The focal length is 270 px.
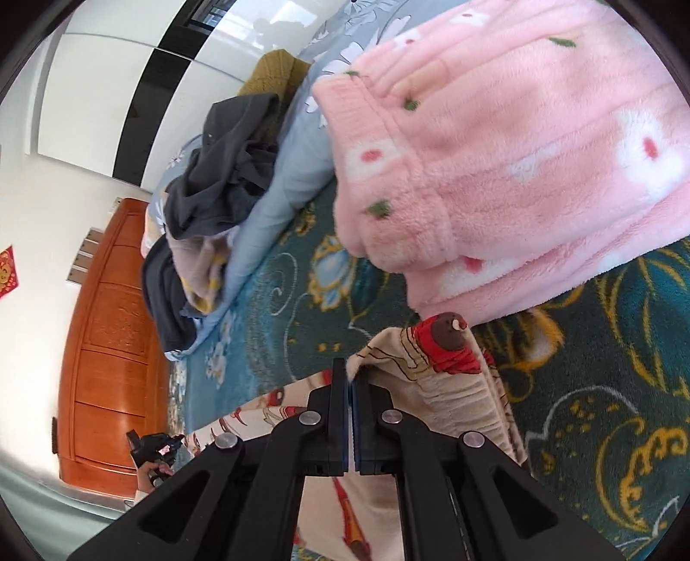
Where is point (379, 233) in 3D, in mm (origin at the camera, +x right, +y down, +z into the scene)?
(13, -24, 96)

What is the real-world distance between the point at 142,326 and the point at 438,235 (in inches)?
54.16

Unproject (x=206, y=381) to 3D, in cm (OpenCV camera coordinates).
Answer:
(-31.5, 19.1, 52.4)

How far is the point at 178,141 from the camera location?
48.21 inches

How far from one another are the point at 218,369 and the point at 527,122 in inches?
21.59

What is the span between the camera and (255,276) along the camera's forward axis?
39.9cm

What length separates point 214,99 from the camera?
107.3cm

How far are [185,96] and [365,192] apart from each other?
5.612ft

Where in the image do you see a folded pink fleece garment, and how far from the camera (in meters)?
(495,173), 0.074 meters

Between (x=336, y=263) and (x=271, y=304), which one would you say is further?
(x=271, y=304)

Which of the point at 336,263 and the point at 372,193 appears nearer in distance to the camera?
the point at 372,193

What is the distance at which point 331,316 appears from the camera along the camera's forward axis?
0.751 feet

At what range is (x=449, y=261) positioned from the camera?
0.104 meters

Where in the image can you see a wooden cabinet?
(112,345)

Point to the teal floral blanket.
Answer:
[603,411]

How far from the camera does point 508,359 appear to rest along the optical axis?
0.365ft

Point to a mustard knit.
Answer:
[276, 69]

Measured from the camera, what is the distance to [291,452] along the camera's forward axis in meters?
0.064

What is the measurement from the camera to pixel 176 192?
325mm

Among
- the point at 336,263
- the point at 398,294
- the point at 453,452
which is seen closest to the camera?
the point at 453,452

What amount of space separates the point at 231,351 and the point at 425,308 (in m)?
0.380
